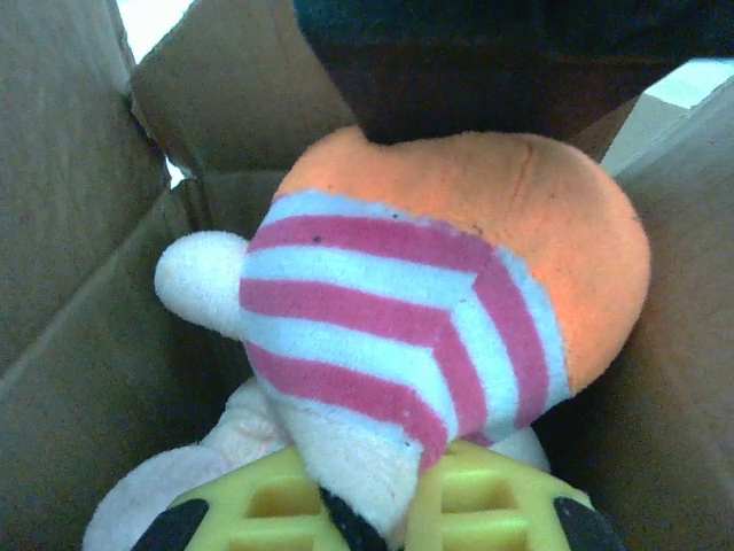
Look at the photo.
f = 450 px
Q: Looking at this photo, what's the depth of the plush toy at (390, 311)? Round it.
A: 7 cm.
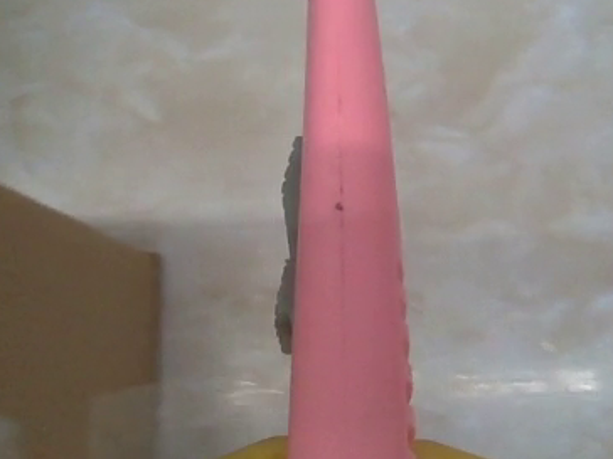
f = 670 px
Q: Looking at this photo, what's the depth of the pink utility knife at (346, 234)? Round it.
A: 8 cm.
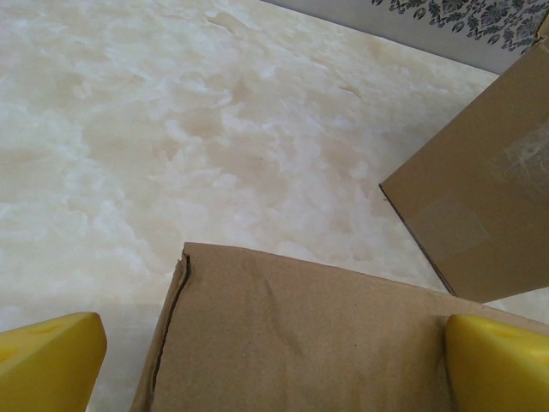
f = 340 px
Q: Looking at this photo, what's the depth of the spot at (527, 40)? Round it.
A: 45 cm.
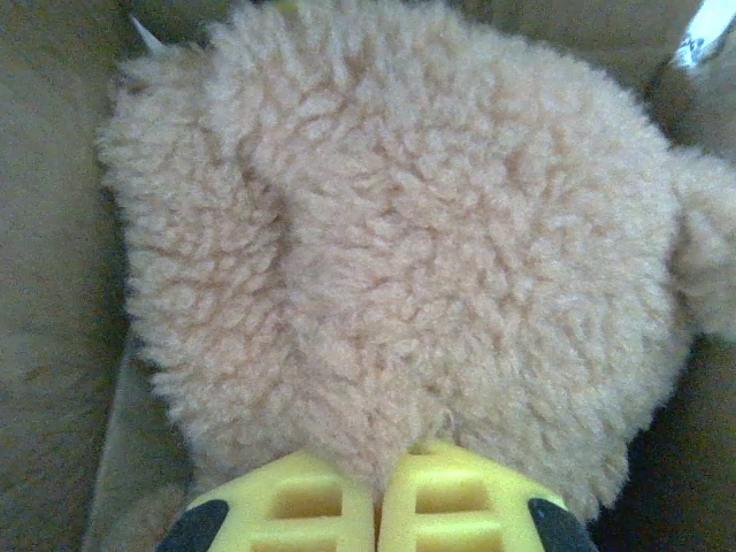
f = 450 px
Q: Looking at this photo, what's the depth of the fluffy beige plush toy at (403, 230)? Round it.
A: 7 cm.
